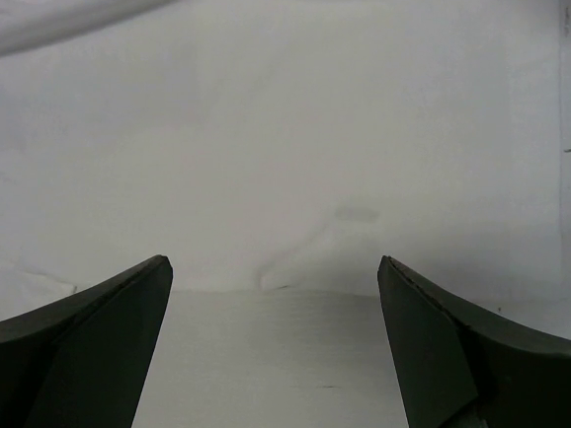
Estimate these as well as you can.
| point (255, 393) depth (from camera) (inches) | 11.1 |
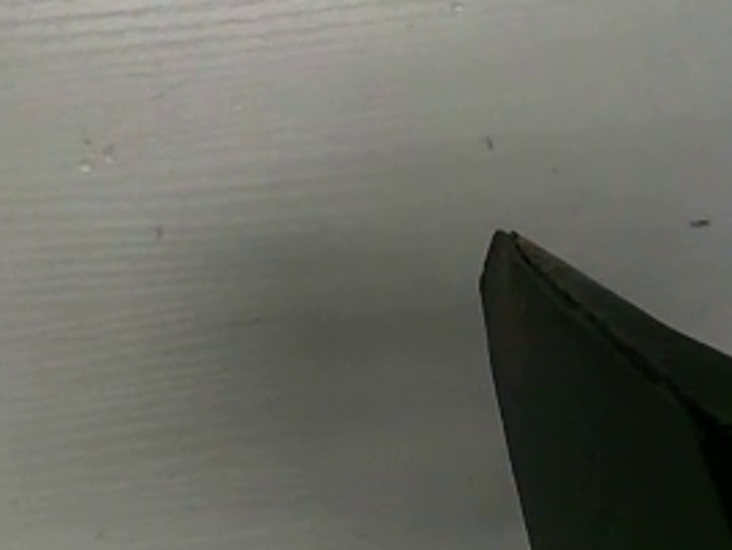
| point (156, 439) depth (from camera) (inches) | 10.6 |
